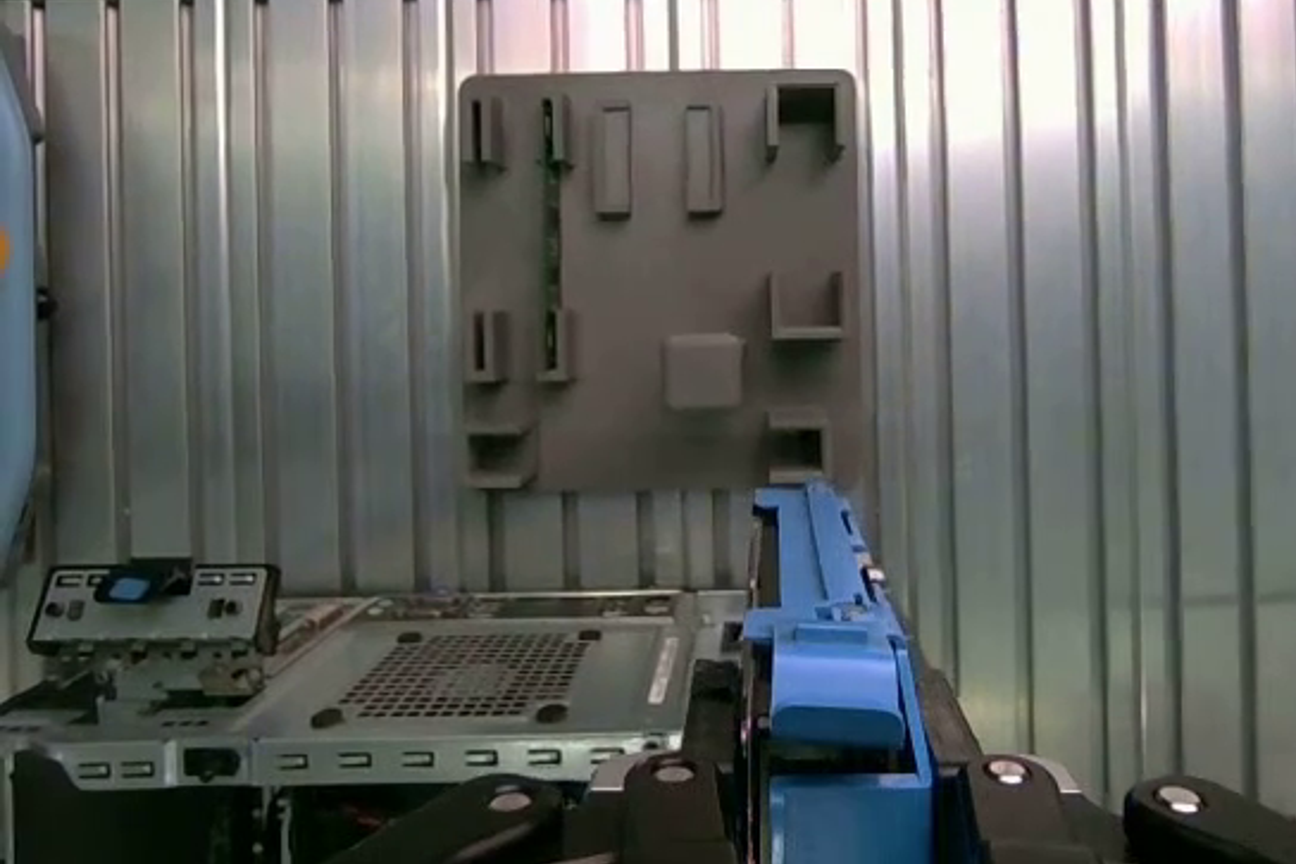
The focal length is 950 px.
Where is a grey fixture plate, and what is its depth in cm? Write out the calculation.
Position in the image: (658, 286)
Edges: (657, 71), (668, 488)
Size in pixels = √((668 - 657)² + (488 - 71)²) = 417 px
Physical size ≈ 21.6 cm
Depth = focal length · physical size / size in pixels = 950 · 21.6 / 417 = 49.2 cm
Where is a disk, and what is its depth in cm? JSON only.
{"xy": [820, 643], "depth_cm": 13.2}
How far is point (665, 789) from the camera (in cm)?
10.3
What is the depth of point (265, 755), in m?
0.323
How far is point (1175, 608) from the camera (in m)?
0.503
